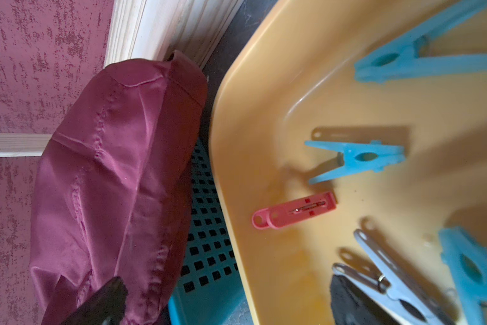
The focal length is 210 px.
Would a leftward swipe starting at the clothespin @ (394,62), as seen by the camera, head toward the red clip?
yes
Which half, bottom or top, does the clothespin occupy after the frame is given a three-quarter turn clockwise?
top
